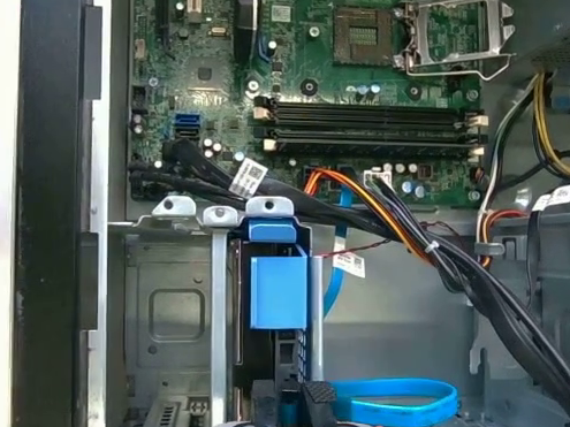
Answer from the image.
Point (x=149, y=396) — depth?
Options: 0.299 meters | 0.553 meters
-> 0.299 meters
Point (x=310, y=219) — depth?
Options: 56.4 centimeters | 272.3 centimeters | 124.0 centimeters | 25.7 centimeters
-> 25.7 centimeters
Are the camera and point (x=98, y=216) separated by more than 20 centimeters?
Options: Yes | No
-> No
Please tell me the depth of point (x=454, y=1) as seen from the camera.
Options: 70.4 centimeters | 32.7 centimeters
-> 32.7 centimeters
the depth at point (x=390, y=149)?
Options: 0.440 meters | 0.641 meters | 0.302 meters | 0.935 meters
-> 0.302 meters
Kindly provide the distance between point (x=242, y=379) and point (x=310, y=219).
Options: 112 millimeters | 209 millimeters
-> 112 millimeters
